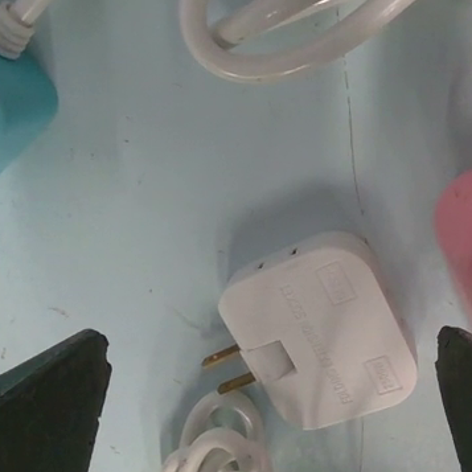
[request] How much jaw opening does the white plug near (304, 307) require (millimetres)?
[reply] 55 mm
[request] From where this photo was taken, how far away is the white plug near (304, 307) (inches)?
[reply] 7.5 in
